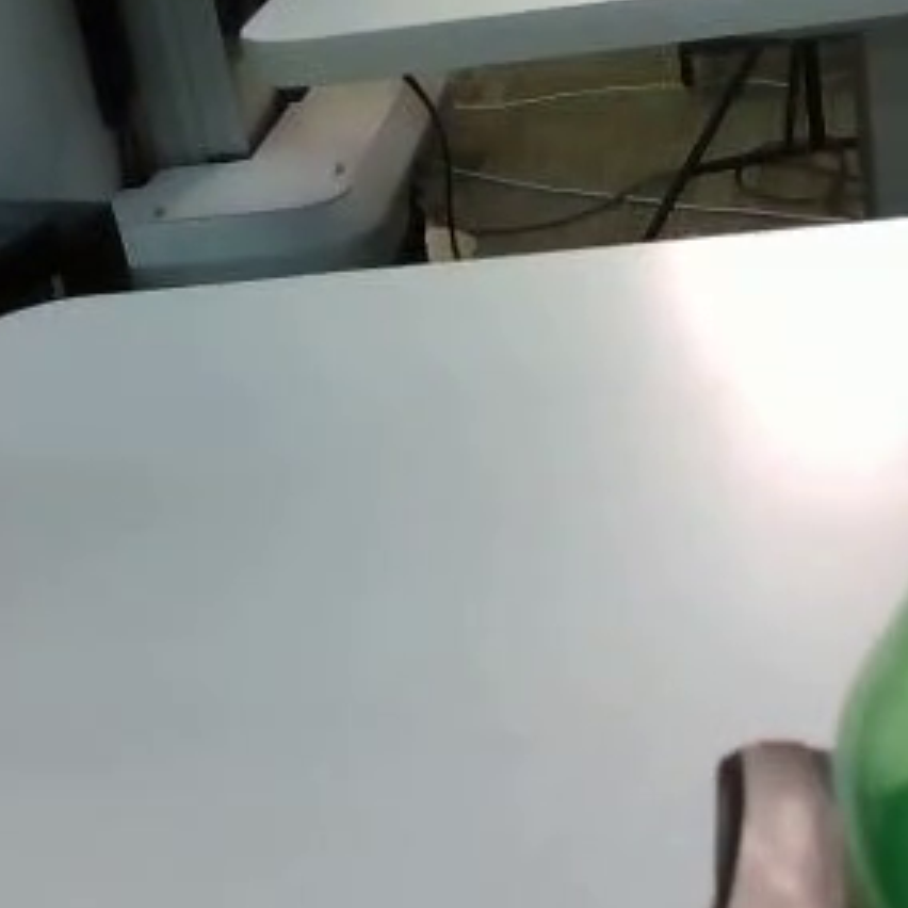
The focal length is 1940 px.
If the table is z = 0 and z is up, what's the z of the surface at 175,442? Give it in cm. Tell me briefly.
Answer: Relative to the table, the height of the surface at 175,442 is 0.0 cm.
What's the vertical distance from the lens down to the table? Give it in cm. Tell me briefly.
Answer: The lens's height over the table is 23.1 cm.
